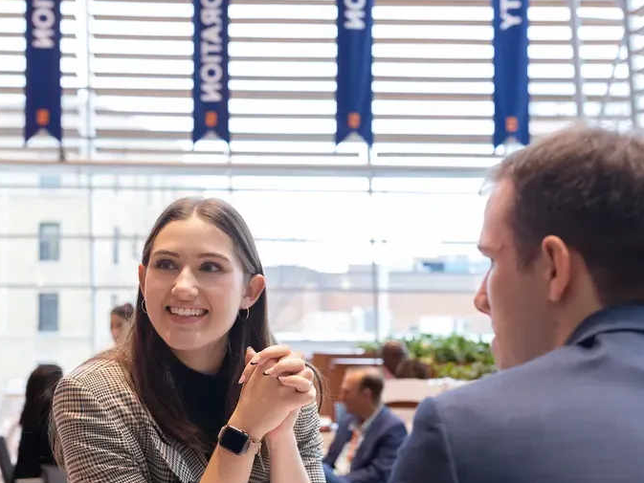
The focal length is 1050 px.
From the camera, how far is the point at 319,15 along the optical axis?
1485cm

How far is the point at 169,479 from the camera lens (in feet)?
6.85

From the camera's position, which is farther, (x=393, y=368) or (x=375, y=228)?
(x=375, y=228)

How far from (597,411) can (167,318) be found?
1.22m

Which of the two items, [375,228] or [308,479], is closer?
[308,479]

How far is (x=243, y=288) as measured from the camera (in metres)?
2.28

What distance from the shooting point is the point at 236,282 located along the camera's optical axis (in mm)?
2236

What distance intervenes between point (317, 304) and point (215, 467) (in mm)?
13636

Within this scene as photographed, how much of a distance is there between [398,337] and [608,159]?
41.2 ft

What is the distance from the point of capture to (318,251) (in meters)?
15.3

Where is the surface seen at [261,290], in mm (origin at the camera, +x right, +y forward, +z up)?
(-135, 2355, -110)

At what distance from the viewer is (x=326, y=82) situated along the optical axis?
1482 centimetres

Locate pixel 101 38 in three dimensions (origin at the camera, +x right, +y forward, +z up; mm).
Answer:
(-3066, 14926, 2820)

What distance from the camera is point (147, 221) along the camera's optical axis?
53.0 ft

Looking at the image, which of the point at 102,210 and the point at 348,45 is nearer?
the point at 348,45

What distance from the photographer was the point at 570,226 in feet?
4.18

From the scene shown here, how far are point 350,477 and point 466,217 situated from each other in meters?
10.1

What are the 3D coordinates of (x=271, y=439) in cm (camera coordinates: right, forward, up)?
(-10, 211, -40)

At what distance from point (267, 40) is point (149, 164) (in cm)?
238

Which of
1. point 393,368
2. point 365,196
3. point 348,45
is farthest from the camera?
point 365,196

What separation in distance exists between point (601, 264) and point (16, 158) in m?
14.2

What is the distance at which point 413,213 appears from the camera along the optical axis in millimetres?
15174

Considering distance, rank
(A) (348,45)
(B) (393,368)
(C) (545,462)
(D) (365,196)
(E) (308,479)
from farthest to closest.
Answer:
1. (D) (365,196)
2. (A) (348,45)
3. (B) (393,368)
4. (E) (308,479)
5. (C) (545,462)
